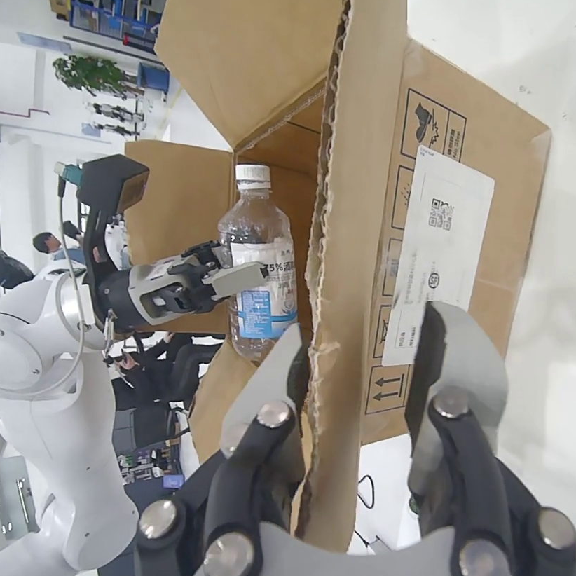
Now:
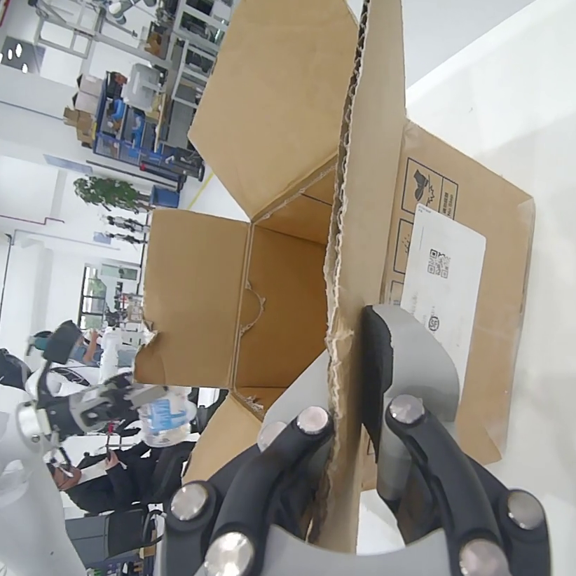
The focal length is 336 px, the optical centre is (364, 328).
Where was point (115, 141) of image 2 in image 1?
[93, 11]
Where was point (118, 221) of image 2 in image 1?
[105, 110]
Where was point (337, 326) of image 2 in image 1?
moved
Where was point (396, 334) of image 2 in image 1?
moved
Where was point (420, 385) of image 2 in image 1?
moved
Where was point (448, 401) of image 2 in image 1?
moved
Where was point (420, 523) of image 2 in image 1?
on the gripper
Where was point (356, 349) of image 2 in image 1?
moved
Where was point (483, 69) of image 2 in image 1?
out of view
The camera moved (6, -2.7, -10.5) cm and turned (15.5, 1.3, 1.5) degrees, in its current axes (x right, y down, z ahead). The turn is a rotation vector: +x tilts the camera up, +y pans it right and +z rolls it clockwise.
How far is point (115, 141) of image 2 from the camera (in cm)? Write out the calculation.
In image 1: (93, 11)
Lens distortion: too large to triangulate
Depth ≈ 433.1 cm
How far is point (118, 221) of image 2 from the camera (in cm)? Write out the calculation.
In image 1: (105, 110)
Lens distortion: too large to triangulate
Depth ≈ 514.6 cm
